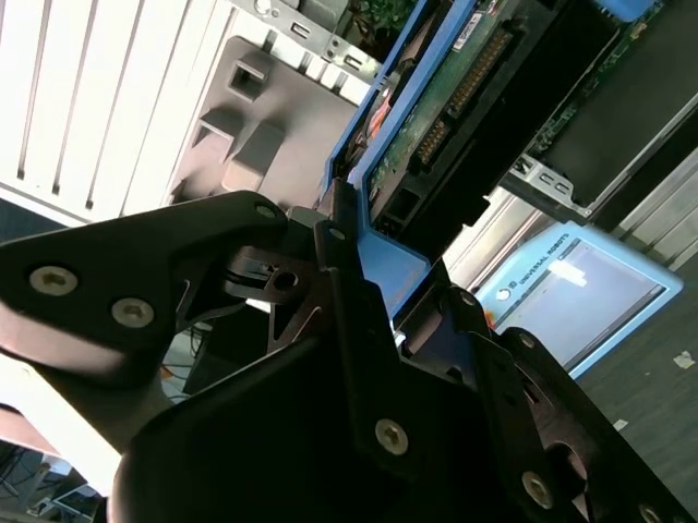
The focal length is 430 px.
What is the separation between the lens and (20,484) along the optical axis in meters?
2.062

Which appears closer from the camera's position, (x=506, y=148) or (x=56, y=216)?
(x=506, y=148)

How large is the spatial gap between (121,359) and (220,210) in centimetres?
4.7

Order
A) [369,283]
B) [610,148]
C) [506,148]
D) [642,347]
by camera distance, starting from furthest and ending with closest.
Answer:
[642,347]
[610,148]
[506,148]
[369,283]

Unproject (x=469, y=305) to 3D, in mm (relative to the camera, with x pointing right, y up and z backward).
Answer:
(37, -14, -131)

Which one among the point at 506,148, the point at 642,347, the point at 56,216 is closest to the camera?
the point at 506,148

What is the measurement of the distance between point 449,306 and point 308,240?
4.5 cm

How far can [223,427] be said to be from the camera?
0.063m

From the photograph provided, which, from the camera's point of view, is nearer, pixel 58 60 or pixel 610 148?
pixel 610 148

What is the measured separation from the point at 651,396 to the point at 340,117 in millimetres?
2105

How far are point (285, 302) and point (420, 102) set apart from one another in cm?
8.4

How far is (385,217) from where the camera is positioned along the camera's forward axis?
0.142 m

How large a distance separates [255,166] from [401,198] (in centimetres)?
23.9

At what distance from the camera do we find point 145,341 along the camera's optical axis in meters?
0.067

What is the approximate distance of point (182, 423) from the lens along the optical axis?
61mm

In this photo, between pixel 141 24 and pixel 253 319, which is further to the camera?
pixel 253 319

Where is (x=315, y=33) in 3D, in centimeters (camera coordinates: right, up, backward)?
(-2.0, 14.1, -27.0)

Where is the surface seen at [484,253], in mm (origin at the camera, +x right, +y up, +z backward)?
(174, 6, -549)

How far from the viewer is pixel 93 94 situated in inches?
17.89

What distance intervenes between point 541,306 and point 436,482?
534 mm

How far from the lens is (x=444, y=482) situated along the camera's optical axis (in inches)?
2.79

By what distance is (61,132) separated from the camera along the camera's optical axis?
47.7 centimetres

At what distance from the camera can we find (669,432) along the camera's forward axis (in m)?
2.018
